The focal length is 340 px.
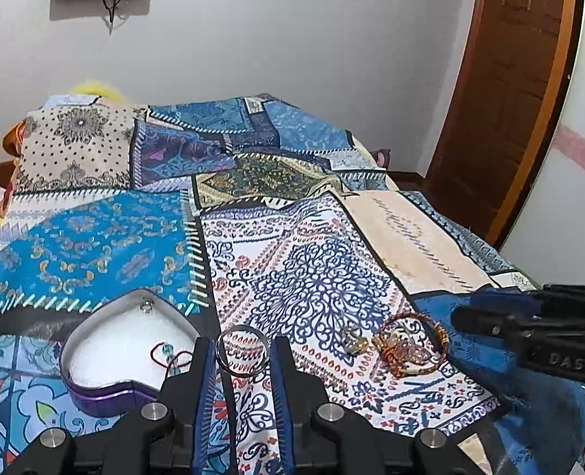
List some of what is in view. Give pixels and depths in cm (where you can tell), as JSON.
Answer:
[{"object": "red thread bracelet", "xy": [169, 355]}, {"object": "patchwork bedspread", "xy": [298, 261], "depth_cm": 30.5}, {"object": "wooden door", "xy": [511, 59]}, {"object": "silver bangle", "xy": [243, 342]}, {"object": "heart-shaped purple tin", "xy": [112, 393], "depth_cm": 16.4}]

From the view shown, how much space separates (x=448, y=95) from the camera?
199.1 centimetres

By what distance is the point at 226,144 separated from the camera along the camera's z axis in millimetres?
715

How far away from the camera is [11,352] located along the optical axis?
0.172 meters

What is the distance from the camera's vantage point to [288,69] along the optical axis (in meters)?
1.516

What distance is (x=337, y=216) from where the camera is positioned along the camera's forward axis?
1.191ft

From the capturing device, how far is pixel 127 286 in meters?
0.273

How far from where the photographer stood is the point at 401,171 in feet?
7.611

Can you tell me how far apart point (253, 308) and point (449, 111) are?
7.449 feet

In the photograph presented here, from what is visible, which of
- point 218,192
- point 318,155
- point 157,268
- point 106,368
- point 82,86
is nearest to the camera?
point 106,368

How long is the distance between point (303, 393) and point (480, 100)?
224.4cm

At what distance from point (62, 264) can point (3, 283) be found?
0.062 meters

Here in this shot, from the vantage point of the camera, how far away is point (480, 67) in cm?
169.8

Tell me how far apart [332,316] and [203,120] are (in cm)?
67.2

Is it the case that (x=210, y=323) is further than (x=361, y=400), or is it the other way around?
(x=210, y=323)

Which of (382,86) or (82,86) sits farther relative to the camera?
(382,86)

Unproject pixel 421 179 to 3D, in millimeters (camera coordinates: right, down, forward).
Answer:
(969, -438, 2373)

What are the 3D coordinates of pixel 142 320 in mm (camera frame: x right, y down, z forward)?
(-110, 61, 226)
